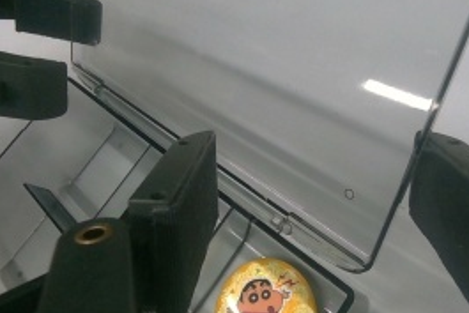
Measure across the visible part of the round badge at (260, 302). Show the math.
Actual span ≈ 3.9 cm
Edges: (218, 302), (314, 302)
Span in pixels = 314 − 218 = 96 px
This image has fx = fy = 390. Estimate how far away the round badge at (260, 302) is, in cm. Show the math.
Distance from the camera = focal length × actual span ÷ span in pixels = 390 × 3.9 ÷ 96 = 15.8 cm
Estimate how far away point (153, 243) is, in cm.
6.6
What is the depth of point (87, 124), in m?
0.250
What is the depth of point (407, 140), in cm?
16.6
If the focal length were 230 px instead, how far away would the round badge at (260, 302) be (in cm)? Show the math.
Distance from the camera = focal length × actual span ÷ span in pixels = 230 × 3.9 ÷ 96 = 9.3 cm
